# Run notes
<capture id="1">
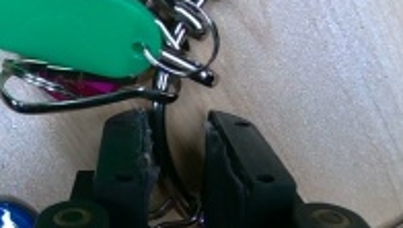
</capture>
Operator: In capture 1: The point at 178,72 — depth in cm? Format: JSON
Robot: {"answer_cm": 9.5}
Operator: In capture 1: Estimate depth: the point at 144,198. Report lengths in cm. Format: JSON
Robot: {"answer_cm": 7.1}
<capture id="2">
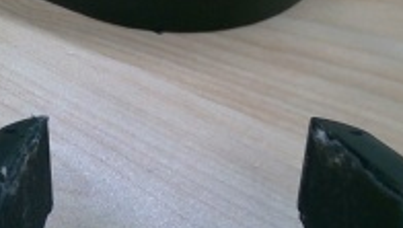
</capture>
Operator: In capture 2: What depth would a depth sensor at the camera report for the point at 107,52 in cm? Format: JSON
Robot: {"answer_cm": 15.1}
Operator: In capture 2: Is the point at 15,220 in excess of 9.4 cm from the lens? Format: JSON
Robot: {"answer": false}
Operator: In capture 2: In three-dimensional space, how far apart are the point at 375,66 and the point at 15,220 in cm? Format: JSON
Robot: {"answer_cm": 14.0}
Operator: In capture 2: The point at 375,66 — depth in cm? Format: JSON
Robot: {"answer_cm": 17.0}
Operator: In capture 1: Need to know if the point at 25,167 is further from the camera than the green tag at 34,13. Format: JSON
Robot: {"answer": true}
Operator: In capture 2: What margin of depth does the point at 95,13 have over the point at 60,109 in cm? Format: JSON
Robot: {"answer_cm": 2.4}
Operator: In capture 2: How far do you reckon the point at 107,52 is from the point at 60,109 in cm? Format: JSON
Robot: {"answer_cm": 2.9}
